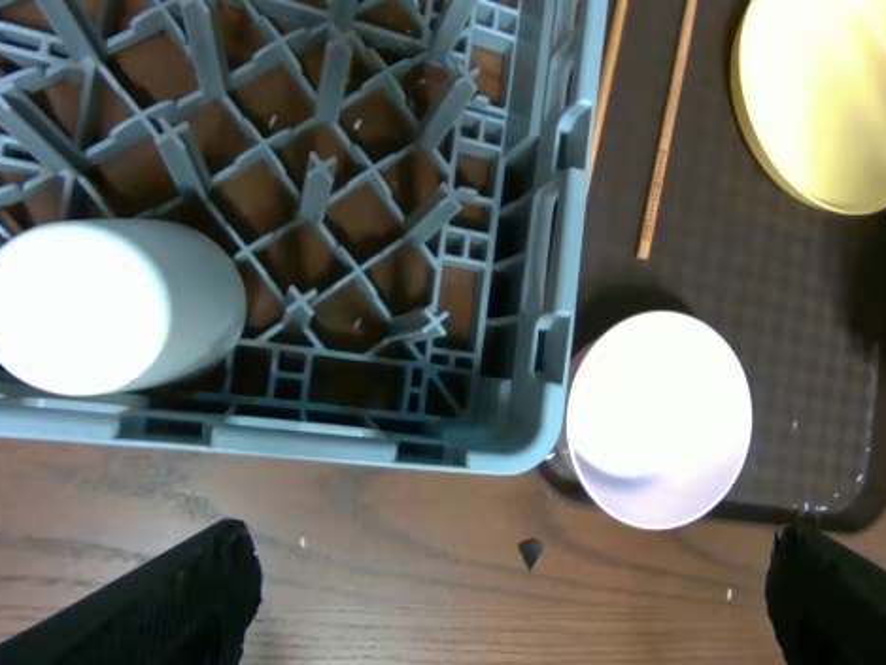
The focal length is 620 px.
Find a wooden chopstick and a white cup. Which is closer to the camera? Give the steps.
Wooden chopstick: pixel (648, 220), depth ≈ 39.0 cm
White cup: pixel (108, 293), depth ≈ 19.8 cm
Comparison: 19.8 < 39.0
Answer: white cup
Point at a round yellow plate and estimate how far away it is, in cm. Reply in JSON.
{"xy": [830, 68], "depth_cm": 44.9}
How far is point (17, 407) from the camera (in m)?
0.197
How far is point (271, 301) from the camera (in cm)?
30.2
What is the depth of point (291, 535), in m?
0.315
